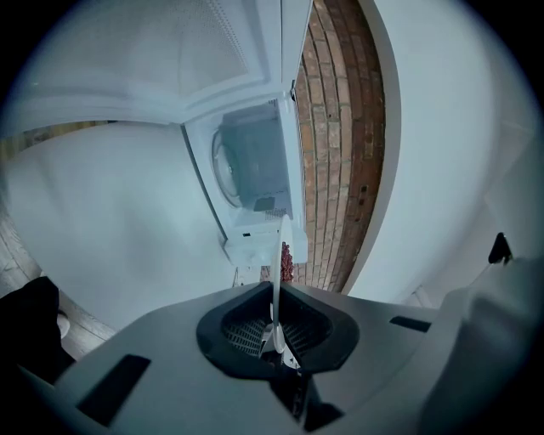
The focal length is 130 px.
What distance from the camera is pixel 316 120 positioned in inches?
16.39

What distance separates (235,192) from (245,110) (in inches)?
10.15

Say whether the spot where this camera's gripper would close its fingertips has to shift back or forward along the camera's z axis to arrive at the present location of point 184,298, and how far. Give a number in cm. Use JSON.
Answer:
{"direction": "forward", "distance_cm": 9.2}

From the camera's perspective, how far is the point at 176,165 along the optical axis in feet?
0.729

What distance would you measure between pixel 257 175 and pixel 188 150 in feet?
0.996

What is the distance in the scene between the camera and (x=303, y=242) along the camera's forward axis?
0.334 metres

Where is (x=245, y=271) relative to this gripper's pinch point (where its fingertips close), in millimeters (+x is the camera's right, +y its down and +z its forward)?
(-112, 159, 397)

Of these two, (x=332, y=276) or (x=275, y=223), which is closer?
(x=275, y=223)

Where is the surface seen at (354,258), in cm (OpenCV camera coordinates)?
(63.1, 29.1, 85.3)

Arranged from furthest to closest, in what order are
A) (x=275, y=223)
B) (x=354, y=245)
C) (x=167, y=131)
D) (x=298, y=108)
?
(x=354, y=245) > (x=298, y=108) > (x=275, y=223) > (x=167, y=131)

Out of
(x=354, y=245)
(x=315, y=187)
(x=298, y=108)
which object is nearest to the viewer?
(x=298, y=108)

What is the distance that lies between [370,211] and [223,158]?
771mm

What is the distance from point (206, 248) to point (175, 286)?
12.7cm

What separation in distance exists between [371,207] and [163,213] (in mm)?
866

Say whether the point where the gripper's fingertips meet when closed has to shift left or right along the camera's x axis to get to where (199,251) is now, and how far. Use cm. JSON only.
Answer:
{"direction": "left", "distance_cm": 17.5}

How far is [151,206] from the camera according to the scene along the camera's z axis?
166mm

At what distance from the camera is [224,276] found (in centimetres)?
36.5

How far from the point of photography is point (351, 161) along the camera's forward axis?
49.3 cm

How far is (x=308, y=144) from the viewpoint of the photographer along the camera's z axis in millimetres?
471

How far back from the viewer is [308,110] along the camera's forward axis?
0.399m

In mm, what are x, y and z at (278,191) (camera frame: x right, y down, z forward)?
(34, -123, 540)

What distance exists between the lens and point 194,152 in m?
0.253

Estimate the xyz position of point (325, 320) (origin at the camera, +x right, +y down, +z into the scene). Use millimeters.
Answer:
(29, 52, 54)

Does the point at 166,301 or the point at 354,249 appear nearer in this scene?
the point at 166,301

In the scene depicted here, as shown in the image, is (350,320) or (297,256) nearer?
(350,320)

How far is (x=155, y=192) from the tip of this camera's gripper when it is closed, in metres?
0.236

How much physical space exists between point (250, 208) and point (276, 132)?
0.305 metres
